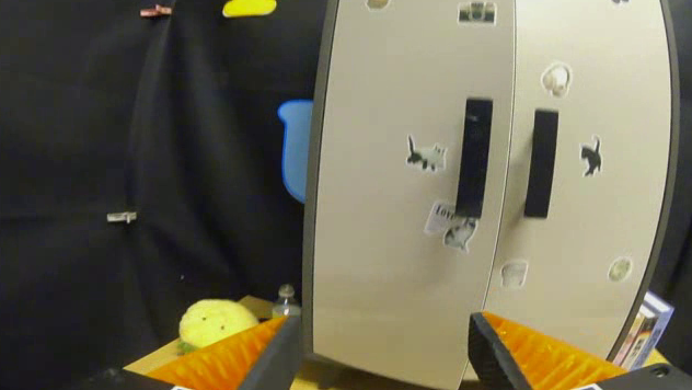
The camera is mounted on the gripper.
What is the depth value of the small bottle at (285, 299)?
[1] 38.8 inches [2] 27.1 inches [3] 55.6 inches
2
I'm wondering how far the surface at (435, 241) is from the yellow plush toy at (214, 323).
[1] 19.8 inches [2] 3.5 inches [3] 6.2 inches [4] 11.1 inches
1
Any idea how far the surface at (597, 13) is from the white shoe cabinet at (398, 195)?
[1] 22.1 inches [2] 14.7 inches
2
What's the camera's distance to the yellow plush toy at (214, 323)?
[1] 11.5 inches [2] 36.2 inches [3] 24.7 inches [4] 16.8 inches
3
